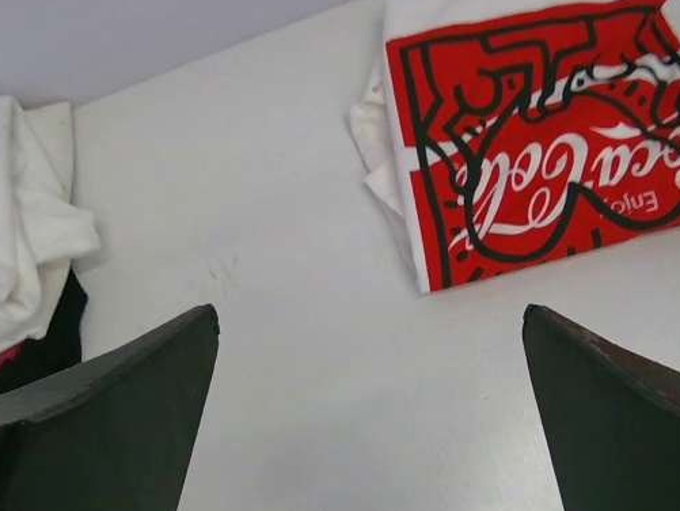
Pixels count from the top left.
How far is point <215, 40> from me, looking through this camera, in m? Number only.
0.516

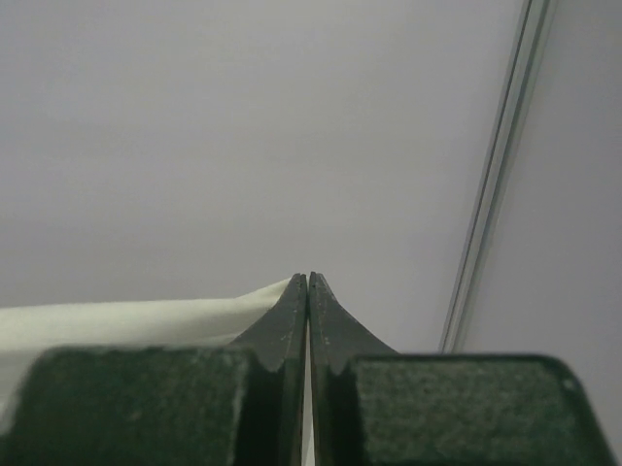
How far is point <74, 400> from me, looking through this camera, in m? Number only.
0.031

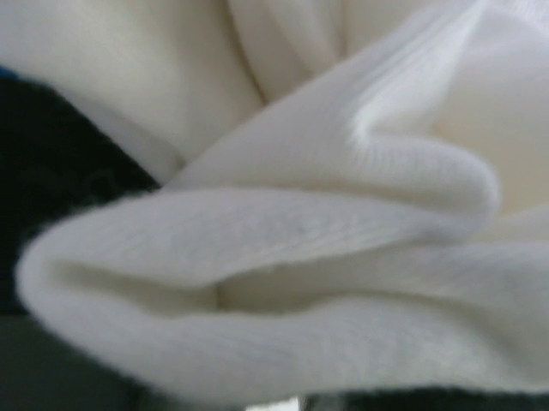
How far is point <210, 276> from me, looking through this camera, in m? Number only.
0.062

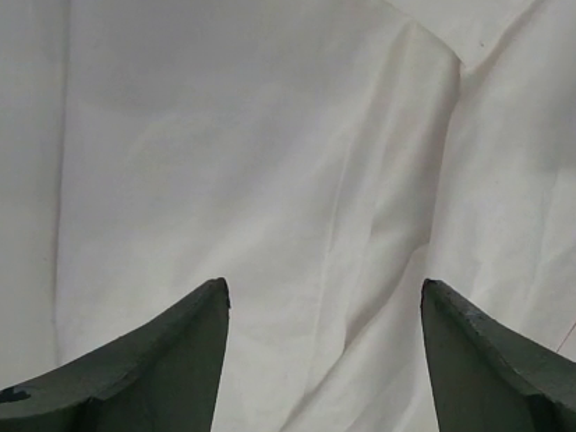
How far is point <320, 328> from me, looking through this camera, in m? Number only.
0.255

